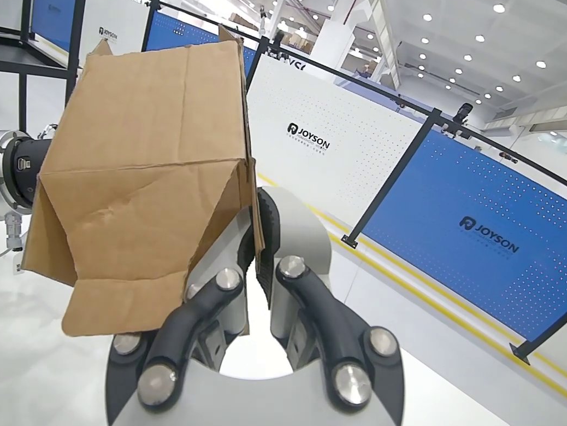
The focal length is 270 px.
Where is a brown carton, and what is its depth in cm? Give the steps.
Pixel: (149, 168)
Edge pixels: (36, 195), (254, 172)
Size in the image = sqrt((254 - 36)^2 + (195 - 172)^2) = 219 px
True size: about 8.9 cm
Depth = focal length * true size / size in the image = 270 * 8.9 / 219 = 11.0 cm
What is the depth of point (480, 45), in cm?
423.4
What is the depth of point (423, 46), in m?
5.154
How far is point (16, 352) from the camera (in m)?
0.286
